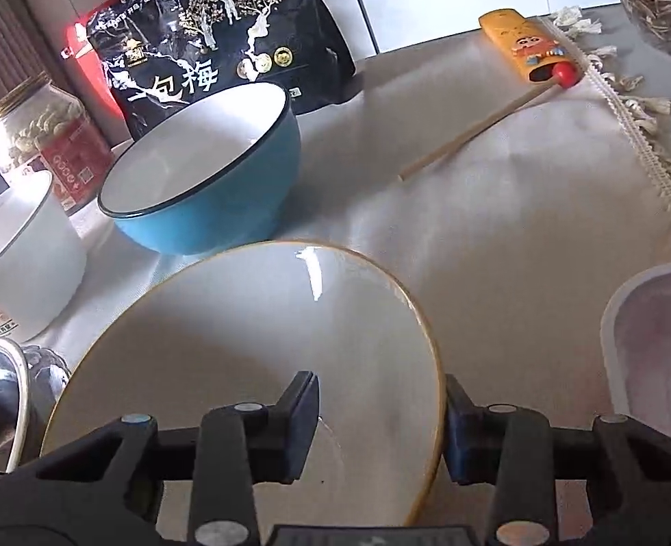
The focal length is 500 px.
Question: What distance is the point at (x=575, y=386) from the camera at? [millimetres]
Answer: It's roughly 184 millimetres from the lens.

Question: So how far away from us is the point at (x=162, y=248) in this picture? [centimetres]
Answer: The depth is 29.8 centimetres.

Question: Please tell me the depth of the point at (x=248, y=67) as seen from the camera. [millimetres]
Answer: It's about 420 millimetres away.

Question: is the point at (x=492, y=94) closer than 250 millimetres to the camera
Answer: nope

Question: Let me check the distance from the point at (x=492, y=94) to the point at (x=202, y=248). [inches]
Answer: 9.4 inches

